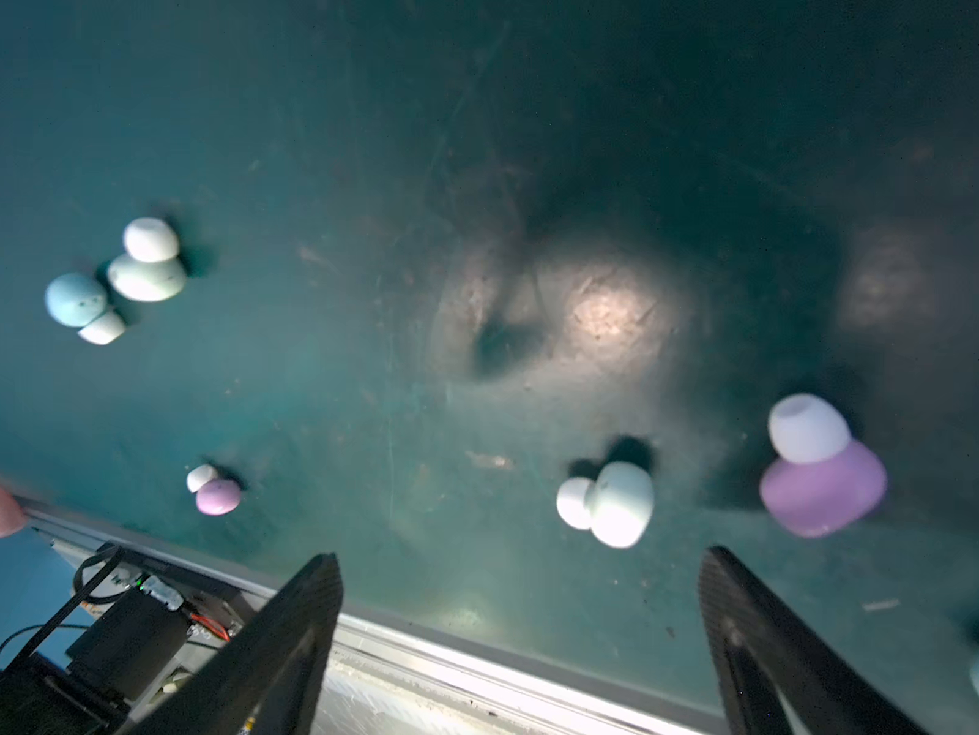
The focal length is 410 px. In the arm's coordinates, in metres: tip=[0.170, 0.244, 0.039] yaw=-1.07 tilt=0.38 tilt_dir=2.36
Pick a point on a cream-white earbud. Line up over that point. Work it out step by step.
Cream-white earbud: pixel (607, 503)
Going straight down, the gripper lands at: (546, 471)
Error right in the image ≈ 0.019 m
Error up in the image ≈ 0.009 m (measured in the arm's xy plane; from this camera angle, the point appears below the landing spot)
Image right, in the arm's axes = (cos(yaw), sin(yaw)) = (cos(-1.07), sin(-1.07)) = (0.480, -0.877)
Image up, in the arm's axes = (-sin(yaw), cos(yaw)) = (0.877, 0.480)
Move = error right × image right + error up × image up = 0.019 × (0.480, -0.877) + 0.009 × (0.877, 0.480) = (0.017, -0.012) m
Target = tip + move = (0.170, 0.244) + (0.017, -0.012) = (0.187, 0.232) m
Length of the move = √(0.017² + (-0.012)²) = 0.021 m
Already lined up (within 0.02 m)? 0.021 ≥ 0.02, so no
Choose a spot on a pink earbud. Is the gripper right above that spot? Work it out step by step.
Pink earbud: pixel (817, 476)
Going straight down, the gripper lands at: (546, 471)
Error right in the image ≈ 0.054 m
Error up in the image ≈ 0.033 m
Image right, in the arm's axes = (cos(yaw), sin(yaw)) = (cos(-1.07), sin(-1.07)) = (0.480, -0.877)
Image up, in the arm's axes = (-sin(yaw), cos(yaw)) = (0.877, 0.480)
Move = error right × image right + error up × image up = 0.054 × (0.480, -0.877) + 0.033 × (0.877, 0.480) = (0.055, -0.032) m
Target = tip + move = (0.170, 0.244) + (0.055, -0.032) = (0.225, 0.212) m
Length of the move = √(0.055² + (-0.032)²) = 0.064 m
Lined up (within 0.02 m)? 0.064 ≥ 0.02, so no
